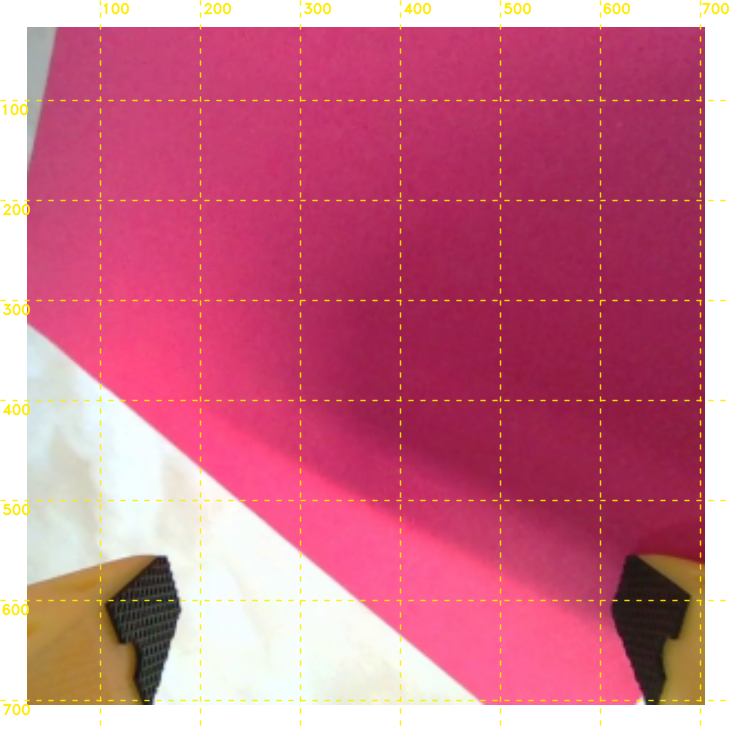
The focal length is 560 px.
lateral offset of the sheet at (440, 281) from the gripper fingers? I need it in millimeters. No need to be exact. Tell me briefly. Just about 7 millimetres right.
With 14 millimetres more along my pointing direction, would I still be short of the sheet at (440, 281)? yes
